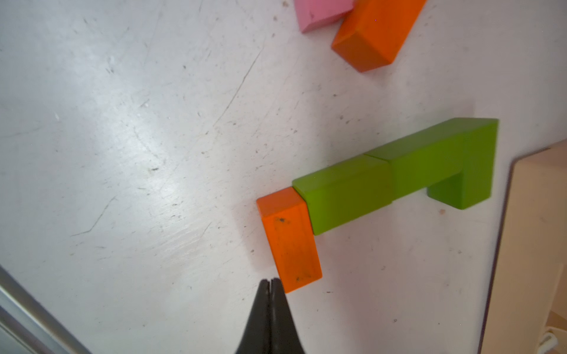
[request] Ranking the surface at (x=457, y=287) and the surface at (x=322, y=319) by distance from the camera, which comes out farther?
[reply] The surface at (x=457, y=287) is the more distant one.
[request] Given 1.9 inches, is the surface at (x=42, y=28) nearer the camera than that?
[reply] No.
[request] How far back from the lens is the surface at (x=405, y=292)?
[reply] Depth: 8.5 inches.
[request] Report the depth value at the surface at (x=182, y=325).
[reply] I'd estimate 6.5 inches.
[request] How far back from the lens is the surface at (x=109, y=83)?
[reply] It's 4.4 inches away.
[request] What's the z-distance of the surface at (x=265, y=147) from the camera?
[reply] About 5.5 inches.
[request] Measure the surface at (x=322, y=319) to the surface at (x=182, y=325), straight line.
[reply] Somewhere around 5.1 inches.
